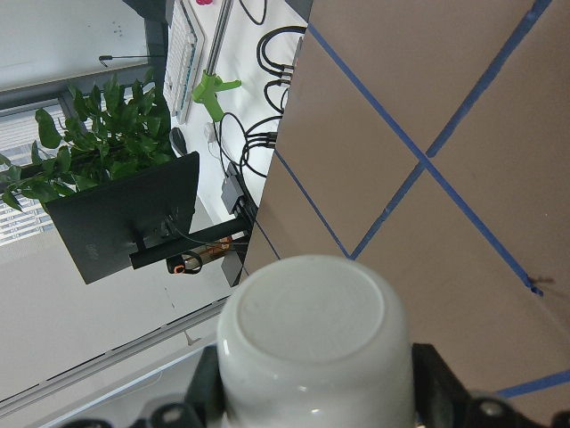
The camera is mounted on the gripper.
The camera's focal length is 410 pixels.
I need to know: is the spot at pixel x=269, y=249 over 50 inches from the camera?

Nope

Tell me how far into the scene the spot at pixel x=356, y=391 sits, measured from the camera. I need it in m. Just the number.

0.105

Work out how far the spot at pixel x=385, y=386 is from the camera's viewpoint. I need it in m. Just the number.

0.109

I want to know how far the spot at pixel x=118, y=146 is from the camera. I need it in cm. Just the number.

269.7

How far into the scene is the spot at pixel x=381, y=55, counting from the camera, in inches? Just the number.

17.2

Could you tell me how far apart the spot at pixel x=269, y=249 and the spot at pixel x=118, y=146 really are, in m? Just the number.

2.140

